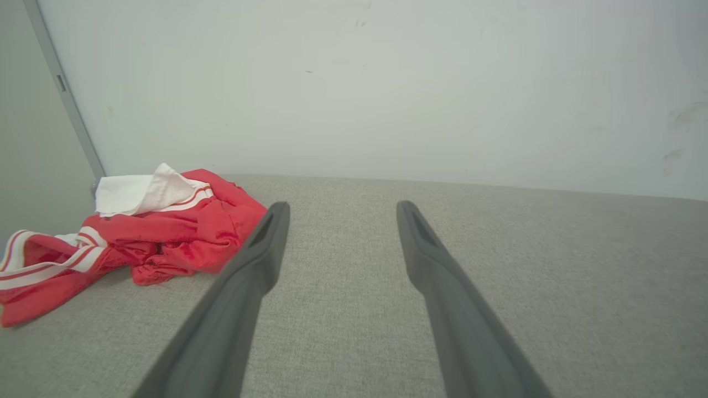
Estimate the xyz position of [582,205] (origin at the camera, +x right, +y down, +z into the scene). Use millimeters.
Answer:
(354, 25, 401)

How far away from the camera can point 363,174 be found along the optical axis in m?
0.684

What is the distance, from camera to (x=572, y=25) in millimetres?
501

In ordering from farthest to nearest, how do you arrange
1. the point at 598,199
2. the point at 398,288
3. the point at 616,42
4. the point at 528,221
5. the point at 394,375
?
the point at 616,42, the point at 598,199, the point at 528,221, the point at 398,288, the point at 394,375

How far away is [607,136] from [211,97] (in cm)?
92.0

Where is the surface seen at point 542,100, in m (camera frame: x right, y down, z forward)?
(0.413, -0.194, 0.571)

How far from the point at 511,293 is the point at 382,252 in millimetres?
130

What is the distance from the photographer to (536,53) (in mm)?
530

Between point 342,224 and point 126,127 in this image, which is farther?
point 126,127

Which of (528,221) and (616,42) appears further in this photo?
(616,42)

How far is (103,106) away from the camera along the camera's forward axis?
26.07 inches

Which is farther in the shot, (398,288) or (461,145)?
(461,145)

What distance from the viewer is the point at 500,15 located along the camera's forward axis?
0.506 metres

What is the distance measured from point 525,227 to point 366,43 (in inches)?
17.71

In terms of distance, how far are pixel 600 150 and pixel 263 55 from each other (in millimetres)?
799

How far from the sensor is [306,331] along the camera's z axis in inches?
8.61

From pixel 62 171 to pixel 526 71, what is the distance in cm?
110.9

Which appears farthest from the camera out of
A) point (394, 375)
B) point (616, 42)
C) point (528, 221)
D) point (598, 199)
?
point (616, 42)

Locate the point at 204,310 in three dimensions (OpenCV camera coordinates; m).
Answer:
(-0.034, 0.028, 0.062)

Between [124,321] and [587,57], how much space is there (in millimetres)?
834

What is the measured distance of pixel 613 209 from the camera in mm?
392

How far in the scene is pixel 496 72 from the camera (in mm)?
553

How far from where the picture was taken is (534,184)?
2.176ft
